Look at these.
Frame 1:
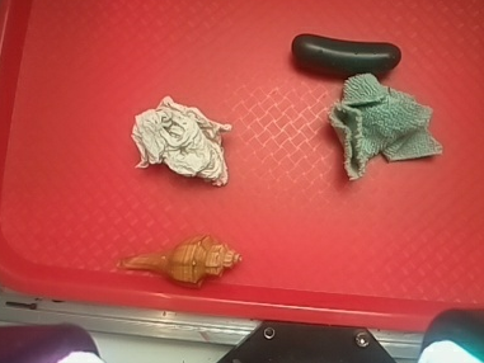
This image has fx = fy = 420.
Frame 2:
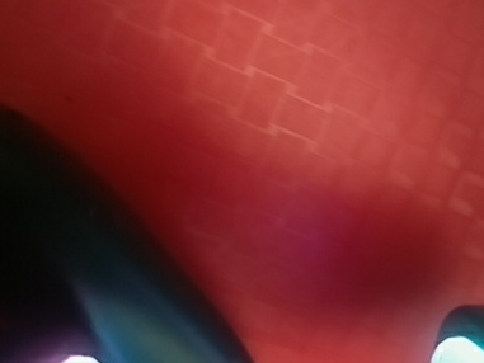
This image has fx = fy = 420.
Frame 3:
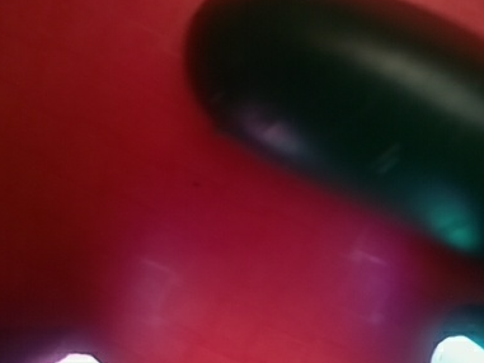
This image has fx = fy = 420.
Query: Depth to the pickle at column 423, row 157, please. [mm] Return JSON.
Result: {"result_mm": 58}
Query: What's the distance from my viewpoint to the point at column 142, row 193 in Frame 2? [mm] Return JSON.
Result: {"result_mm": 81}
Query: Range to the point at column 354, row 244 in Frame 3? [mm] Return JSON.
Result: {"result_mm": 70}
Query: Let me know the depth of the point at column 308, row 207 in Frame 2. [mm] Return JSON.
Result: {"result_mm": 86}
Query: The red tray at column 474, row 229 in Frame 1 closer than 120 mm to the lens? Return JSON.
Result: {"result": false}
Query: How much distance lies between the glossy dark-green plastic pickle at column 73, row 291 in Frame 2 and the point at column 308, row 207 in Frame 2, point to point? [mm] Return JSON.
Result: {"result_mm": 48}
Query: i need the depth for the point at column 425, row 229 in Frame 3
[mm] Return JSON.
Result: {"result_mm": 65}
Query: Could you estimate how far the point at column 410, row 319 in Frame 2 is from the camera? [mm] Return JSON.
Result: {"result_mm": 93}
